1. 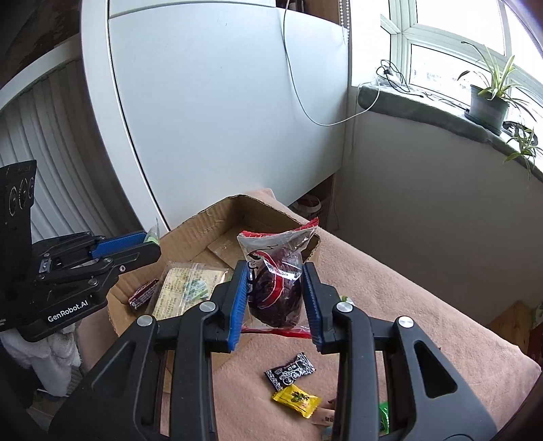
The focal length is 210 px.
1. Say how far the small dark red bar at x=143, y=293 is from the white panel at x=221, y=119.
Looks like 11.9 in.
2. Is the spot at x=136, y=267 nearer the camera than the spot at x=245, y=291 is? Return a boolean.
False
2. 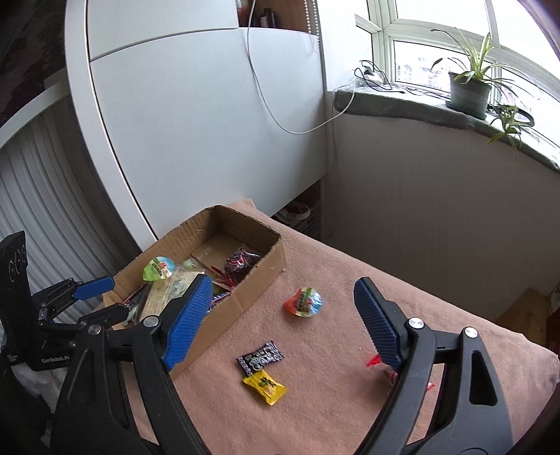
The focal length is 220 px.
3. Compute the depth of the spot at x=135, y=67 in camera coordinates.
It's roughly 8.7 in from the lens.
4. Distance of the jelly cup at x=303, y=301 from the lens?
Estimated at 10.2 in.
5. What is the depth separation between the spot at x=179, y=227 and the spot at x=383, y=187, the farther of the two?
The gap is 12.5 in.
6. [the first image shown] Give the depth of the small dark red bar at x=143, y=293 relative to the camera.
8.9 in, roughly.
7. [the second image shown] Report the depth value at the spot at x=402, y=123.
Somewhere near 19.6 in.
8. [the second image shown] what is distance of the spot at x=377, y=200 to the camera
Estimated at 27.6 in.
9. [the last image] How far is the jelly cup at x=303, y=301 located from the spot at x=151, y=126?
The distance is about 14.4 in.
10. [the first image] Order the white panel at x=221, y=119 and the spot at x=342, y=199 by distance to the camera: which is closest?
The white panel at x=221, y=119, by the look of it.
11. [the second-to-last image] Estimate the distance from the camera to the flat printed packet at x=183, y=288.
It's 8.8 in away.
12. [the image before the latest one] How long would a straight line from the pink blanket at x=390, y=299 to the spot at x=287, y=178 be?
Around 15.6 in.
